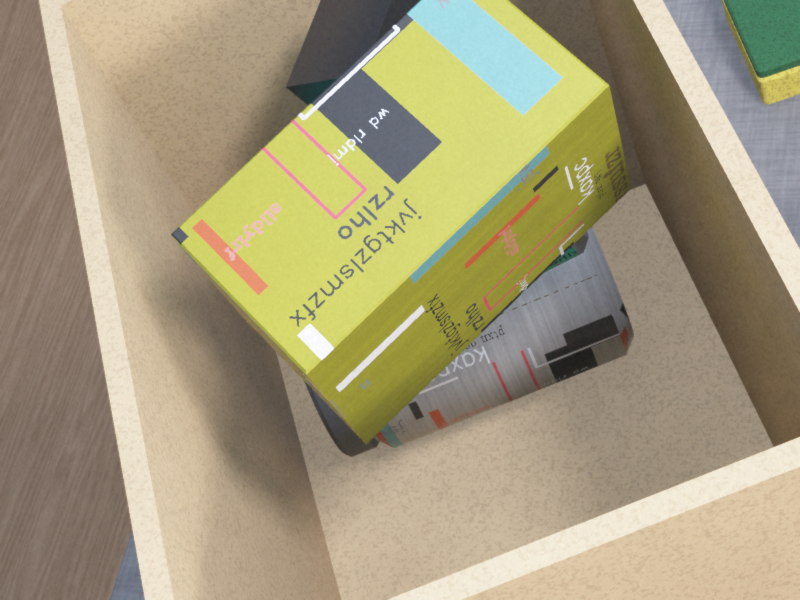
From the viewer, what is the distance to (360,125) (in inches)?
20.90

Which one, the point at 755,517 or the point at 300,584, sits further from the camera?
the point at 300,584

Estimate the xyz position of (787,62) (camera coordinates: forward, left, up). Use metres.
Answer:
(0.776, -0.173, 0.106)

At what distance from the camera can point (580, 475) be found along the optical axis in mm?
709

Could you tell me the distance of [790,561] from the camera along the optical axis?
18.53 inches

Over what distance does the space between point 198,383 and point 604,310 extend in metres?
0.17

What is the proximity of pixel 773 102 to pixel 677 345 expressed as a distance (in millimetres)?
137

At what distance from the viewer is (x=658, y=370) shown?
0.73 m

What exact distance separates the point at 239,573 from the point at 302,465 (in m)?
0.19

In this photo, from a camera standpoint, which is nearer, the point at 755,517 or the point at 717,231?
the point at 755,517

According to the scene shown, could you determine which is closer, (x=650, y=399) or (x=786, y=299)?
(x=786, y=299)

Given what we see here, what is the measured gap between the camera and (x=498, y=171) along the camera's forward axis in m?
0.52

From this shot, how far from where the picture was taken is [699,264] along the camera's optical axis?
0.69 metres

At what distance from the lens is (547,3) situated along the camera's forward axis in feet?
2.28

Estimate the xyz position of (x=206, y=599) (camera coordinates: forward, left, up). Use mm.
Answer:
(503, 56, -86)

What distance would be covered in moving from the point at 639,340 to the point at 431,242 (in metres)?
0.25

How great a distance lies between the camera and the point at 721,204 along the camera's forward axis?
0.54 metres
